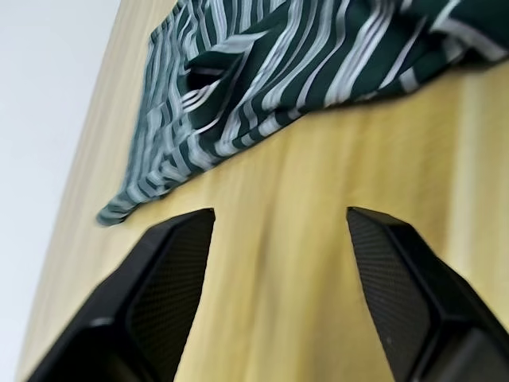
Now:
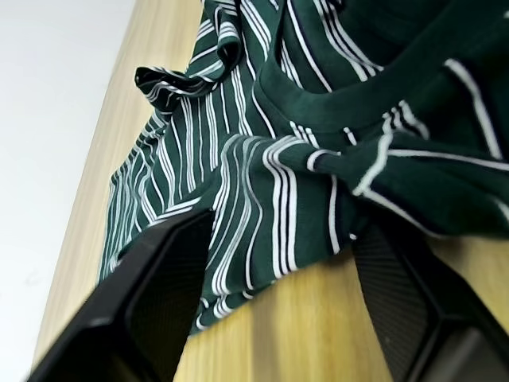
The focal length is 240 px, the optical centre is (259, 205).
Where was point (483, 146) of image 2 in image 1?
out of view
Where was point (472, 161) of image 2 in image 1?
out of view
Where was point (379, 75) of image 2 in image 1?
out of view
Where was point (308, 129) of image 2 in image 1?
out of view
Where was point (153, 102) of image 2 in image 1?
out of view
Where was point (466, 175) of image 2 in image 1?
out of view
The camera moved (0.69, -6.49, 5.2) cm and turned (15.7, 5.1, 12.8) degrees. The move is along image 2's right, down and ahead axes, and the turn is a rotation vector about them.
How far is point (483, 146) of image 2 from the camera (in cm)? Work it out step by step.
Same point in image 1: out of view, so can't triangulate
Estimated depth ≈ 6.5 cm
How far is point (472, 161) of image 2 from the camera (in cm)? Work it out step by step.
Same point in image 1: out of view, so can't triangulate
Estimated depth ≈ 6.4 cm
